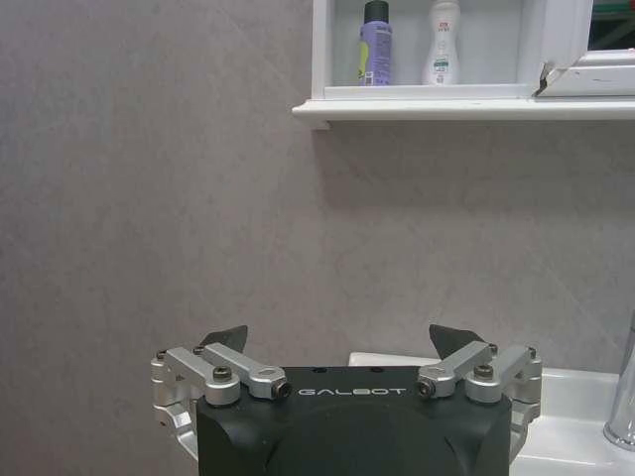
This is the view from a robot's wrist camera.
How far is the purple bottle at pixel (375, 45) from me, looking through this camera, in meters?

0.529

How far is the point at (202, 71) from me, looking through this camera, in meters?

0.646

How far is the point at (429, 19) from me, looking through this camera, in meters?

0.569

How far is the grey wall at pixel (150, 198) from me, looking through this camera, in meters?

0.695

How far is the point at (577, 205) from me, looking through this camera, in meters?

0.574

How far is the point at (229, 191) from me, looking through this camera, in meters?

0.668

